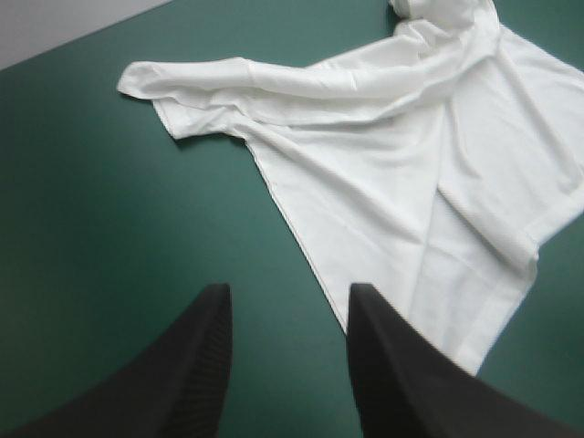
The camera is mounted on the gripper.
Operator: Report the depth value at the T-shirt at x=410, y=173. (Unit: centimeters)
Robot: 50.6 cm.
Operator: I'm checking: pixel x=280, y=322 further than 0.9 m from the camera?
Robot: No.
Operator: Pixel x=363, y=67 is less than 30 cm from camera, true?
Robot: No.
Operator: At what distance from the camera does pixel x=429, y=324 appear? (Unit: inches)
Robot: 17.0 in.
